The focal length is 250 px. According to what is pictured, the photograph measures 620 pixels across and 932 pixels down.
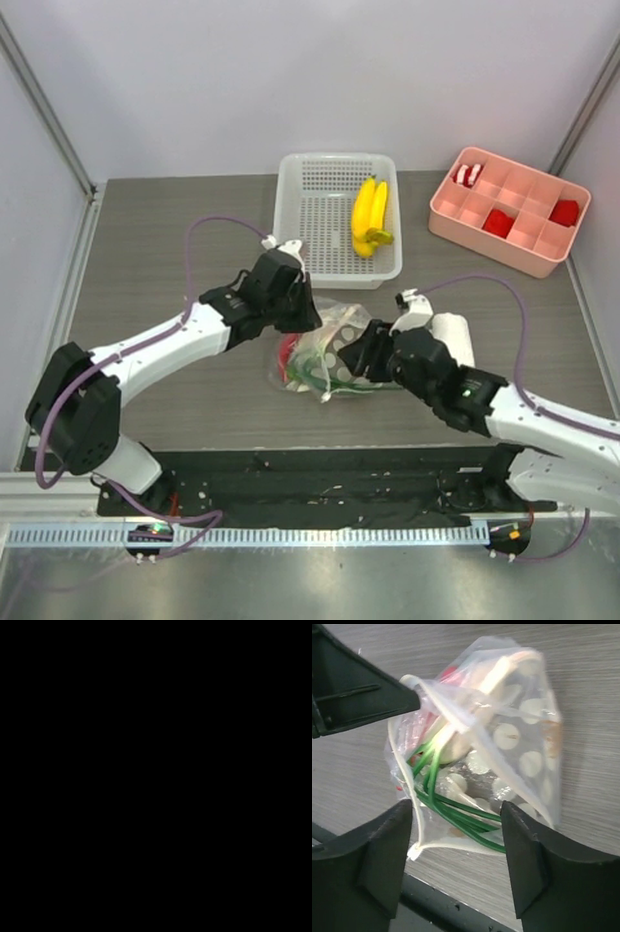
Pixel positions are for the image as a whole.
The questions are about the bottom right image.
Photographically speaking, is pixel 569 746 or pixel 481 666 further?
pixel 569 746

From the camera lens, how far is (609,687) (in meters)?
0.246

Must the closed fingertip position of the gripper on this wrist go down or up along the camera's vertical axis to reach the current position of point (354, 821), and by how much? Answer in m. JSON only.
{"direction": "down", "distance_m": 0.055}

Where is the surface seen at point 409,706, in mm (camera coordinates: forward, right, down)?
(202, -46, -58)

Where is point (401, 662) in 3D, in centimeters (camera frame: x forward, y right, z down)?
(39.8, -10.3, -18.6)

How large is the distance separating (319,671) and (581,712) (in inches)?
9.20

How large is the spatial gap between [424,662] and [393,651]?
7.7cm

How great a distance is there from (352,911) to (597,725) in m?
0.256

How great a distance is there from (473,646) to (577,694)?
0.152 meters

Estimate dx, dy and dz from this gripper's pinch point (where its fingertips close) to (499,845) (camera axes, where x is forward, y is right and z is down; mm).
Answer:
(68, 35, 40)

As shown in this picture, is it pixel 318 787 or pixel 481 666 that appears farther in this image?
pixel 318 787

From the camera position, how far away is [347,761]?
0.437 meters

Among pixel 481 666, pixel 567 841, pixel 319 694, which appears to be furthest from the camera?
pixel 481 666

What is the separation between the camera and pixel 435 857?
12.72 inches

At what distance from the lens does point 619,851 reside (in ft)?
0.743

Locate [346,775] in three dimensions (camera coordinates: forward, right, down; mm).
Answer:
(435, -210, -5)

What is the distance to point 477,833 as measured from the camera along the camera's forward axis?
22.3 centimetres

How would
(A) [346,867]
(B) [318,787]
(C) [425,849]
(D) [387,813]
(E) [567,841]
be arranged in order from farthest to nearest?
(B) [318,787] > (C) [425,849] > (D) [387,813] > (E) [567,841] > (A) [346,867]

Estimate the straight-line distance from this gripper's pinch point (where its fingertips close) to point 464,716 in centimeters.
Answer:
6.4

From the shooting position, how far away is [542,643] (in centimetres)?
28.5

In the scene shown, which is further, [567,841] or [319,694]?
[319,694]

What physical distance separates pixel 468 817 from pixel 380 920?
14.1 cm

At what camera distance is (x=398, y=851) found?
11.7cm

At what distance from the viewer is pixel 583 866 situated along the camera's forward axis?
51mm

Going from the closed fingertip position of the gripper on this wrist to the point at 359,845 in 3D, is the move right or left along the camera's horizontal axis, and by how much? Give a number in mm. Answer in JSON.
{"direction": "left", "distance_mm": 28}

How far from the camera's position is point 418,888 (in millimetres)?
336
